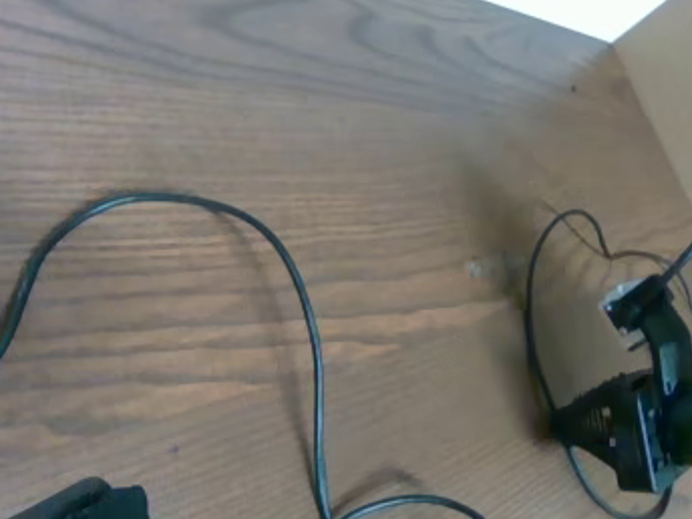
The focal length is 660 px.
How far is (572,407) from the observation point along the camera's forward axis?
1.497 ft

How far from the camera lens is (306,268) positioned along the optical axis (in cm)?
41.2

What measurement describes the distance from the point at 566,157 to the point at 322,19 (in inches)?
12.32

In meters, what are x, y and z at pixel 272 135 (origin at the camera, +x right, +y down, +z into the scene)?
(-0.046, -0.081, 0.445)

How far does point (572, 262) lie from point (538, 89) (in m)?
0.229

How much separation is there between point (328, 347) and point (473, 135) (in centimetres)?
29.1

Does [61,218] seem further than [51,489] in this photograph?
Yes

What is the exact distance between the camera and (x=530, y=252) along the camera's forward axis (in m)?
0.569

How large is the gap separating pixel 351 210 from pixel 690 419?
0.259 m

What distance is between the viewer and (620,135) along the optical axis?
81.6 cm

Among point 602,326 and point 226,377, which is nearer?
point 226,377

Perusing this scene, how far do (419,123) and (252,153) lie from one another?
0.180m

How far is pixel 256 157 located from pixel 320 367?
0.141 m

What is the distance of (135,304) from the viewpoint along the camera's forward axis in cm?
33.9

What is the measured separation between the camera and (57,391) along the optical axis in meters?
0.301

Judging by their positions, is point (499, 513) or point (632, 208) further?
point (632, 208)

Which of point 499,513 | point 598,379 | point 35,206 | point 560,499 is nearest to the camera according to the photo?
point 35,206

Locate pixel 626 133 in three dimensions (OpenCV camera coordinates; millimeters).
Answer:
(375, -169, 835)

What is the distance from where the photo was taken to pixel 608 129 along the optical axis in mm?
802

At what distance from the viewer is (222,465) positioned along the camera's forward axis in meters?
0.326

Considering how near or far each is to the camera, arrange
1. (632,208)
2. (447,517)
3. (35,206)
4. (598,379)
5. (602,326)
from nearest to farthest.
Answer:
(35,206) → (447,517) → (598,379) → (602,326) → (632,208)

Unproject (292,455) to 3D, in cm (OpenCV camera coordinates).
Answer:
(-2.7, 10.4, 35.0)

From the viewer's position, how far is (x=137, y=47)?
412 mm
